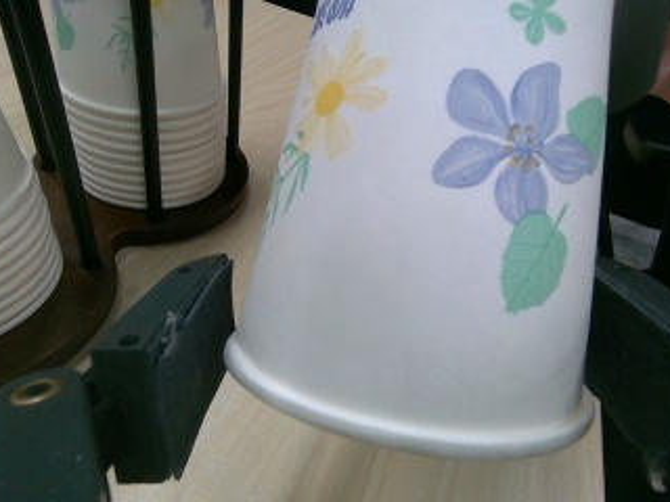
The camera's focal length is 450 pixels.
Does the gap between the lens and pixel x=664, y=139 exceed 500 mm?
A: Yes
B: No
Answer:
B
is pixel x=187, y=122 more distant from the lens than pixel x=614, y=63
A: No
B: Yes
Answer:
B
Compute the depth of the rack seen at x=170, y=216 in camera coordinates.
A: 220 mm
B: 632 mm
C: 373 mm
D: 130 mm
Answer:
A
